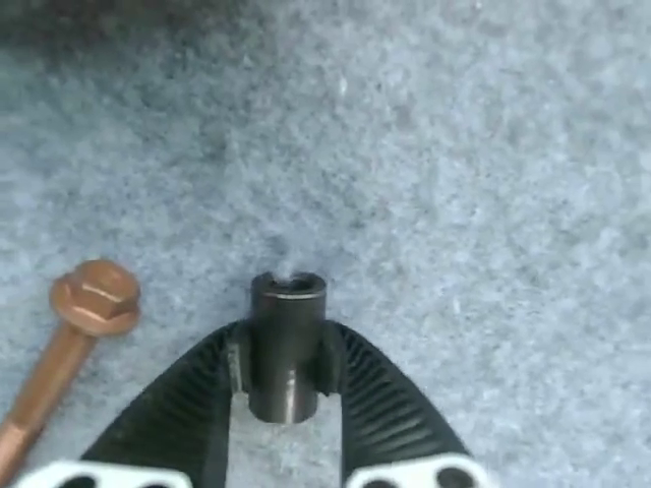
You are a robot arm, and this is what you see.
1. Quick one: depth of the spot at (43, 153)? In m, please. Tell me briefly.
Looks like 0.111 metres.
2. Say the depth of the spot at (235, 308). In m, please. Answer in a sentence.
I'd say 0.126 metres.
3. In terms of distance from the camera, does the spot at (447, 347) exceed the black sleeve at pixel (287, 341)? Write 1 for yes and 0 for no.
1
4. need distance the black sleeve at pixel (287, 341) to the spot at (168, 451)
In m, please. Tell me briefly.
Around 0.036 metres.
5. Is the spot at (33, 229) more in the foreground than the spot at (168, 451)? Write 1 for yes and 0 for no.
0
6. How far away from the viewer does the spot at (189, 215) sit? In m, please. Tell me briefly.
Close to 0.118 metres.
